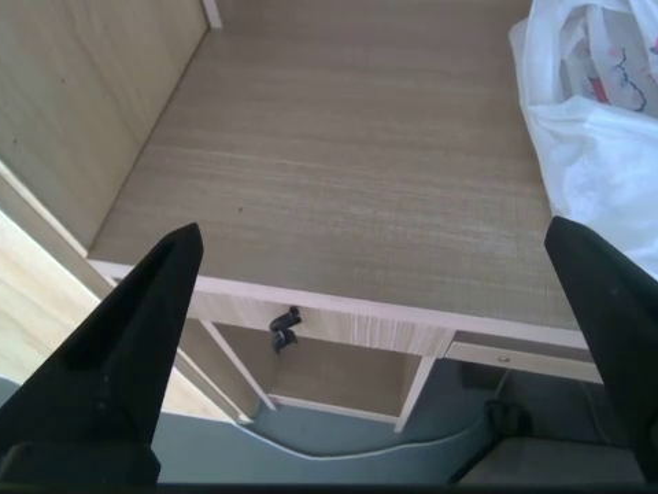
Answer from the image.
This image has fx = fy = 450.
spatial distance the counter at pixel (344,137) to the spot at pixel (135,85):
20.5 centimetres.
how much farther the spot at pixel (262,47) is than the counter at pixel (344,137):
8.1 centimetres.
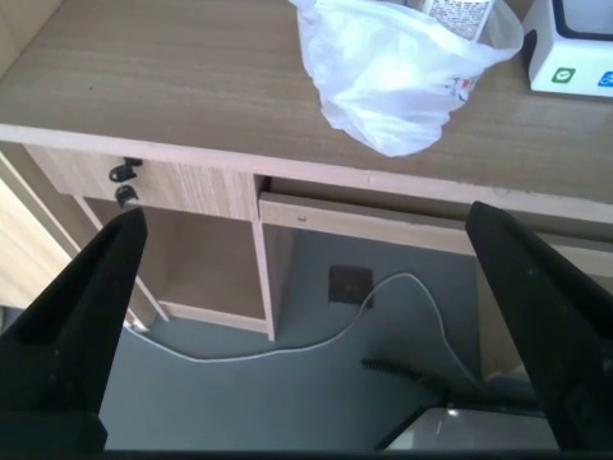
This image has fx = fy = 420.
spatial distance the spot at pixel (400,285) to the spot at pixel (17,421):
115.0 centimetres.
